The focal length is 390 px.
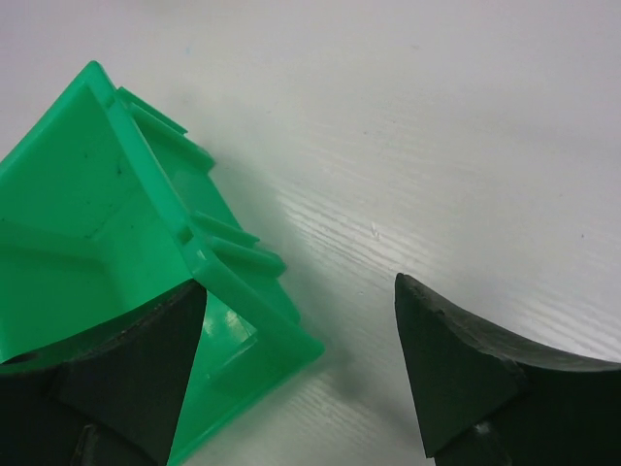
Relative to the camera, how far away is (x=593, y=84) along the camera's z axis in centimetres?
16.9

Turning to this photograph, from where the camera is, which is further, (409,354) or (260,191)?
(260,191)

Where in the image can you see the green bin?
(97, 223)

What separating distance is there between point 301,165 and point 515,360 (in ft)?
0.562

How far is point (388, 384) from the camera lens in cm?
17.7

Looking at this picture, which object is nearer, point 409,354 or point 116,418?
point 116,418

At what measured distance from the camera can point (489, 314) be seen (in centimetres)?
16.6

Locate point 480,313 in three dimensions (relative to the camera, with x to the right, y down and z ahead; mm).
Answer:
(74, 34, 168)

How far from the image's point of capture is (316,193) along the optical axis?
21.4 centimetres

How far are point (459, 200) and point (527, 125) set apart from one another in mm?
46

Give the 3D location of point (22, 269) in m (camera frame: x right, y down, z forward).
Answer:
(-0.163, 0.019, 0.213)

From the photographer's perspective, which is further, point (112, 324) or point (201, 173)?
point (201, 173)

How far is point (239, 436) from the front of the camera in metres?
0.201

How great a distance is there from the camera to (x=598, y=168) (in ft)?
0.529

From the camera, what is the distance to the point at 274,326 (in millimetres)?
154

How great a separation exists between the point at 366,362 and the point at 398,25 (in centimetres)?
18.4

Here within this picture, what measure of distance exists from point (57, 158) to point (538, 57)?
0.834 feet

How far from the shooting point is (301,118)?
229 millimetres
